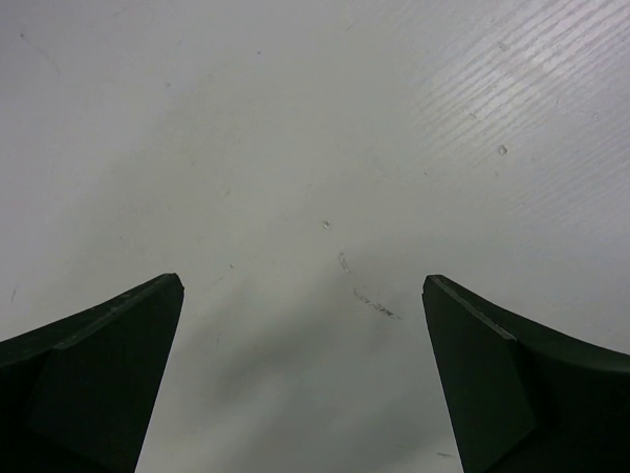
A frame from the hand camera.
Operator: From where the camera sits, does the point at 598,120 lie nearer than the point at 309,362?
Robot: yes
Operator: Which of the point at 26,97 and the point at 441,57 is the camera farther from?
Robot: Farther: the point at 26,97
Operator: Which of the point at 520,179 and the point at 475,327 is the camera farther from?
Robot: It's the point at 520,179.
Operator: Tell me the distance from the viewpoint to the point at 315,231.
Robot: Depth: 215 millimetres.
